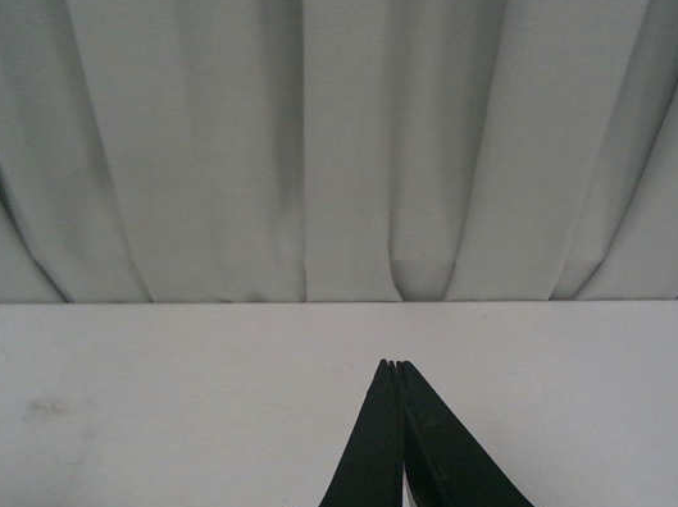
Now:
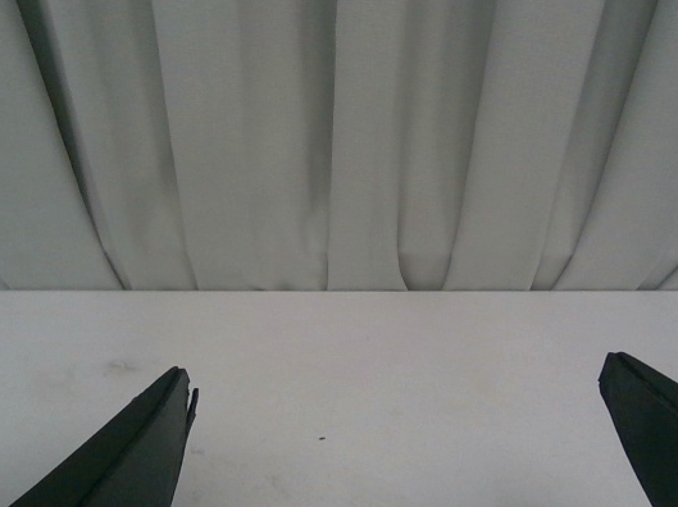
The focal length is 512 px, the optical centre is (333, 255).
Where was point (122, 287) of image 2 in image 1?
[62, 299]
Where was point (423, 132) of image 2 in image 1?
[421, 111]
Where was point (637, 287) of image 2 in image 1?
[677, 295]
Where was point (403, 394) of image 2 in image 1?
hidden
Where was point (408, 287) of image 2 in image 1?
[403, 297]
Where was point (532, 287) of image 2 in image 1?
[551, 296]
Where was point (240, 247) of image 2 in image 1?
[196, 255]
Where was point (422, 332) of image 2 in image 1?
[419, 357]
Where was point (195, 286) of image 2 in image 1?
[149, 298]
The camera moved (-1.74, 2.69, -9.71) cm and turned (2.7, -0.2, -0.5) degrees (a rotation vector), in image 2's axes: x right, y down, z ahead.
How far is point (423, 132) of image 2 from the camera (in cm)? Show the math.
Match in image 1: (421, 111)
Lens distortion: small
Corrected for the turn = (421, 111) rotated by (-2.7, 0.2, 0.5) degrees = (423, 137)
Disparity in y = 137 - 132 = 5 px, too small to triangulate
Estimated depth ≈ 44.9 cm
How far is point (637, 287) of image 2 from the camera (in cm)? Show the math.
Match in image 1: (677, 295)
Lens distortion: small
Corrected for the turn = (677, 295) rotated by (-2.7, 0.2, 0.5) degrees = (681, 323)
Disparity in x = 681 - 637 = 44 px
Pixels from centre = 681 - 333 = 348 px
Depth = (focal length · move right - pixels from centre · move ahead) / disparity = (512 · (-1.74) - 348 · (-9.71)) / 44 = (-890.88 - (-3379.08)) / 44 = 2488.2 / 44 = 56.5 cm
